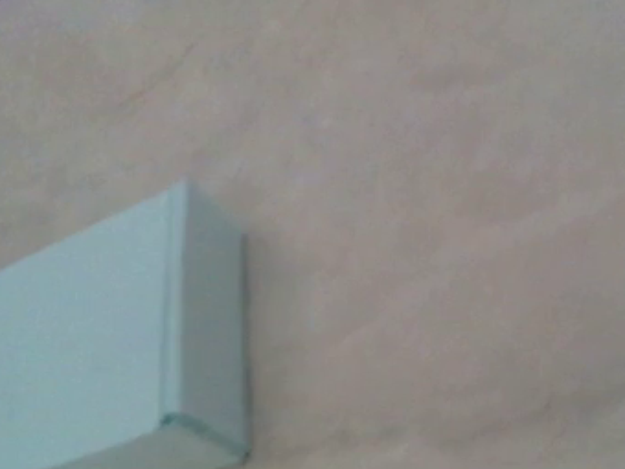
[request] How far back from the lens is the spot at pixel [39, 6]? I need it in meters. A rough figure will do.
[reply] 0.55 m.
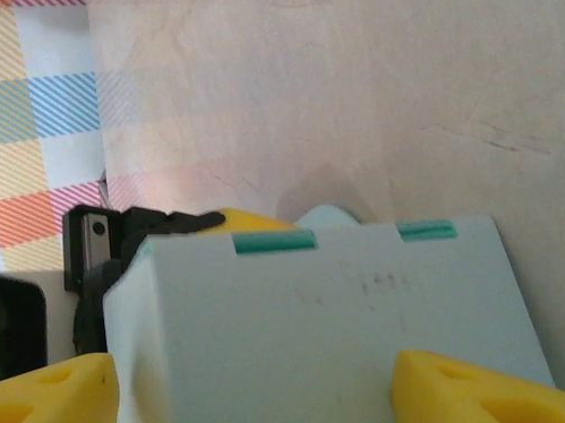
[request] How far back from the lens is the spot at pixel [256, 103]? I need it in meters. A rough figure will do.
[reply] 0.23 m.
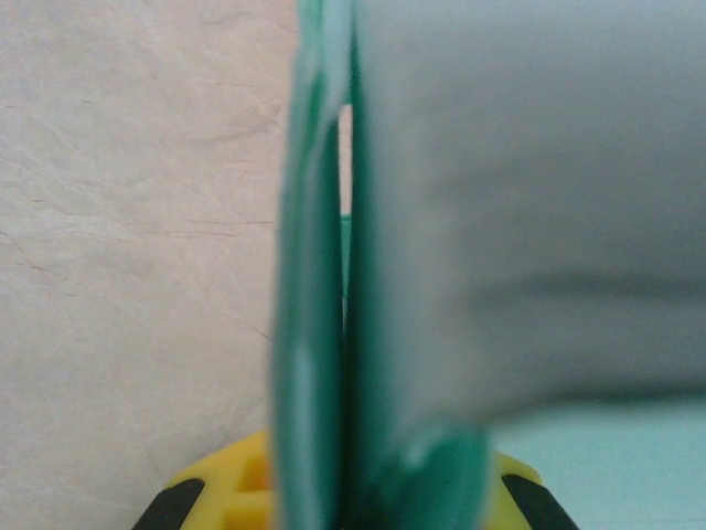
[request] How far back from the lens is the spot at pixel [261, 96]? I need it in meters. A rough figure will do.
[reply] 0.25 m.
